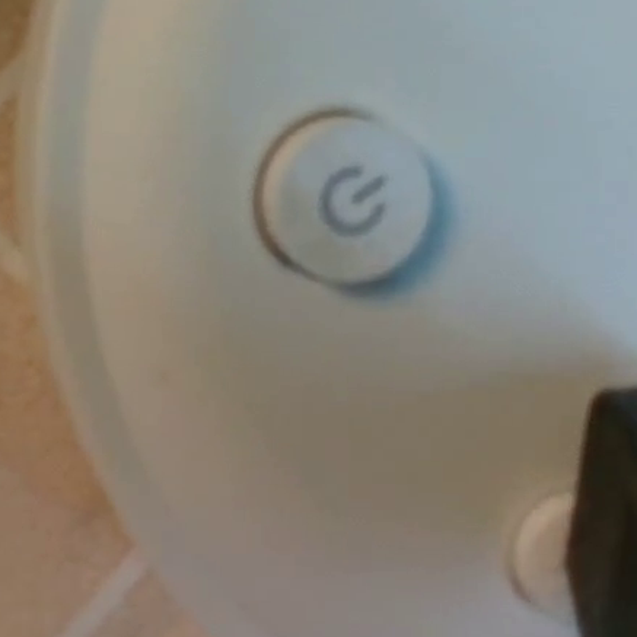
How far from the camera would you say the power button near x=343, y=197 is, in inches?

approx. 4.5 in

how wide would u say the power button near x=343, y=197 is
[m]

approx. 0.016 m

